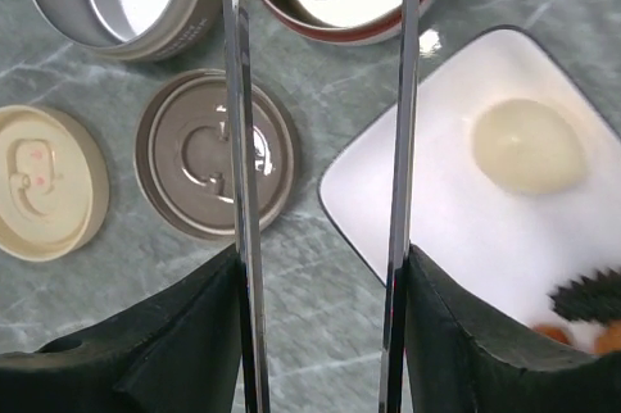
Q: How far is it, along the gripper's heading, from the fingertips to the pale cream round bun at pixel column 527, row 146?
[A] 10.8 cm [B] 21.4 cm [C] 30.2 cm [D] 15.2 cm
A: [A]
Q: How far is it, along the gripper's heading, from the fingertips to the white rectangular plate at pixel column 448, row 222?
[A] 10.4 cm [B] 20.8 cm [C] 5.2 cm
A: [A]
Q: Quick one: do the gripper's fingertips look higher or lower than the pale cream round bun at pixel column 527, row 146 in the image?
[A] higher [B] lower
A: [B]
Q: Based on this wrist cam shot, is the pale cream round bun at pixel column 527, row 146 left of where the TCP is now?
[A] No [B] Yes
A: [A]
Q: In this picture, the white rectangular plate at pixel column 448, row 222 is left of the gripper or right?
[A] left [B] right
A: [B]
